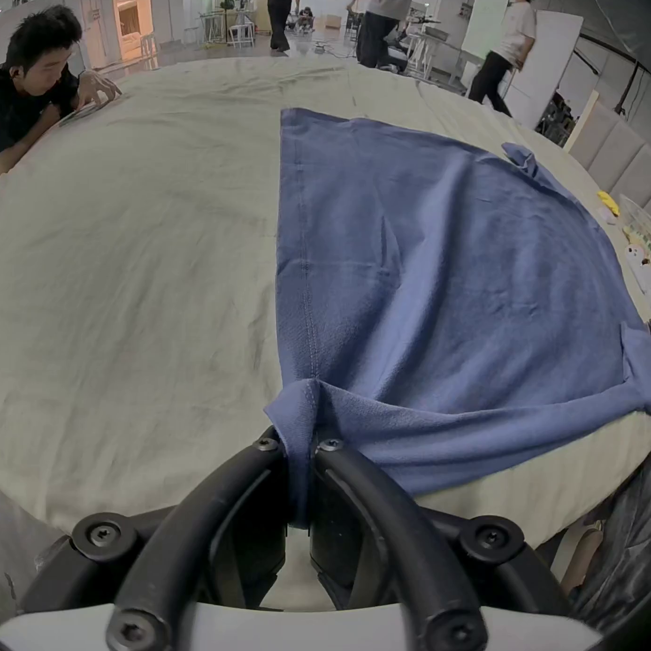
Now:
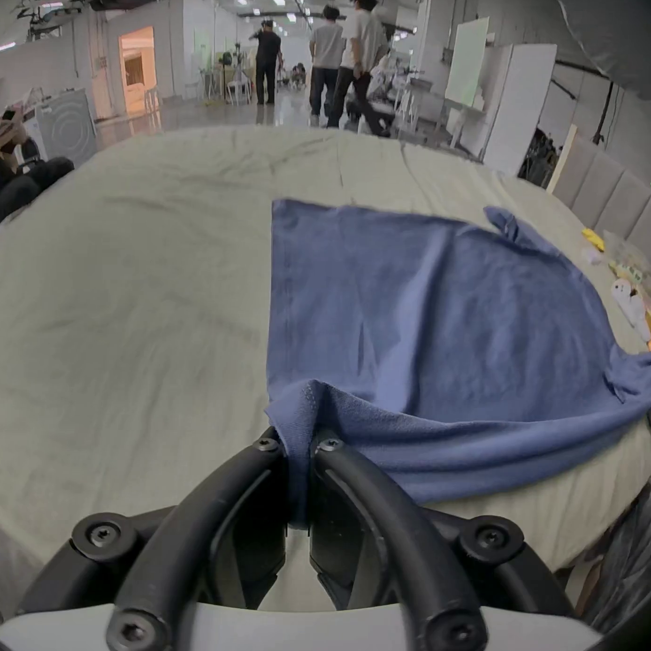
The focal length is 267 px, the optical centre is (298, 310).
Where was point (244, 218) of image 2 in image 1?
[250, 125]
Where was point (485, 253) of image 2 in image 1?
[505, 181]
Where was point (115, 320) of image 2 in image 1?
[105, 221]
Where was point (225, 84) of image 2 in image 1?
[227, 27]
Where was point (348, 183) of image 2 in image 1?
[361, 103]
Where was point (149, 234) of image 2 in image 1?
[147, 144]
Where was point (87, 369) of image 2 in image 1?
[71, 273]
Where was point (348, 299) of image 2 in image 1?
[366, 195]
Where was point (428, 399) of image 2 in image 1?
[458, 300]
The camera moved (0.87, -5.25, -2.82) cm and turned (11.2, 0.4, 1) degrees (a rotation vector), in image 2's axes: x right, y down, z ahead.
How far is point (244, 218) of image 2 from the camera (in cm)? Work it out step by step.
In image 1: (250, 125)
Lens distortion: too large to triangulate
Depth ≈ 38.1 cm
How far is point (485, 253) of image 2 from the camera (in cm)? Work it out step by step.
In image 1: (505, 181)
Lens distortion: too large to triangulate
Depth ≈ 38.3 cm
